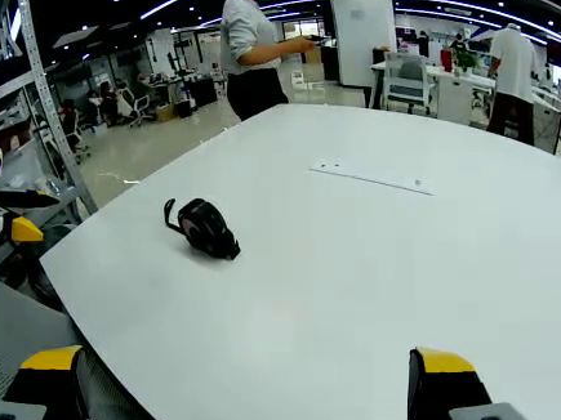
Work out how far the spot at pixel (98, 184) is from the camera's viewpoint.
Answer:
The spot at pixel (98, 184) sits about 281.6 cm away.
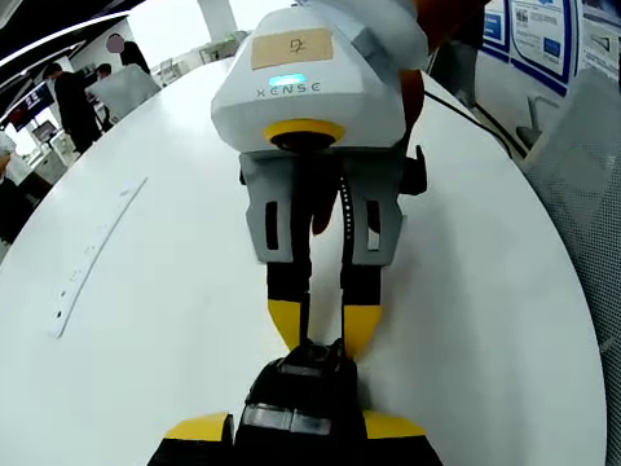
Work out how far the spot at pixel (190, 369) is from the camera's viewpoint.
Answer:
The spot at pixel (190, 369) sits about 17.5 cm away.
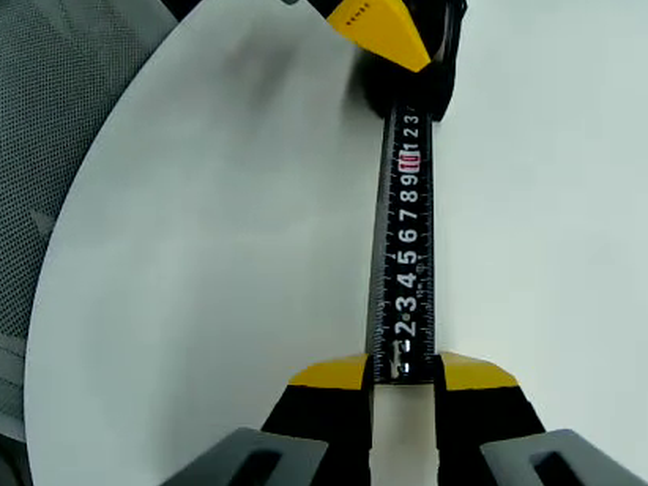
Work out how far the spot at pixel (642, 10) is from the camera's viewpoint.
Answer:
The spot at pixel (642, 10) sits about 21.2 cm away.
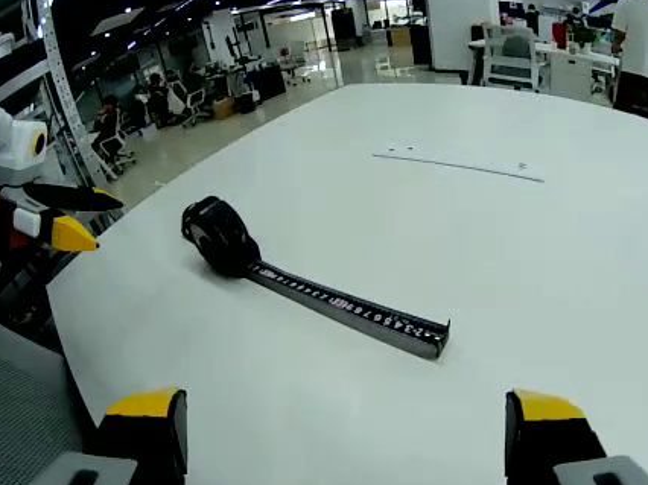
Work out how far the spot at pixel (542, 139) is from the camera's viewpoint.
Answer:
The spot at pixel (542, 139) sits about 50.8 cm away.
